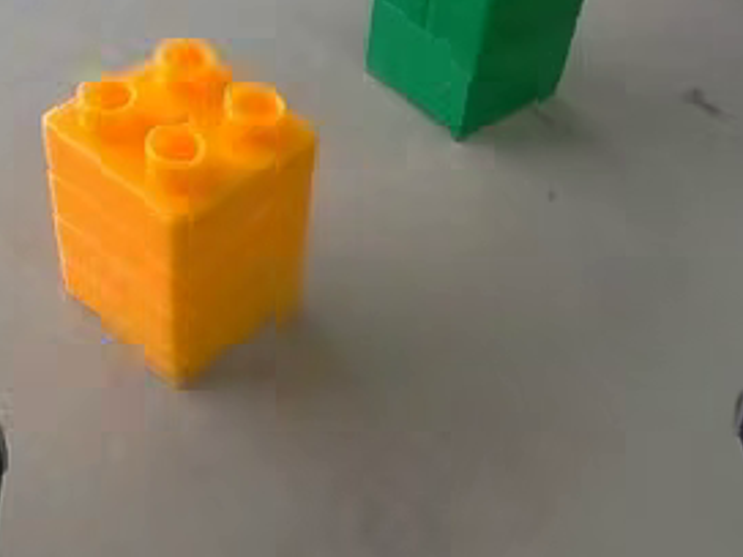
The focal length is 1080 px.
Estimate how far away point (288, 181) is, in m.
0.165
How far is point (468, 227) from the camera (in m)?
0.209
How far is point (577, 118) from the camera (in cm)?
23.2
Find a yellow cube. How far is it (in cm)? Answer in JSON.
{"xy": [176, 200], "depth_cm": 15.4}
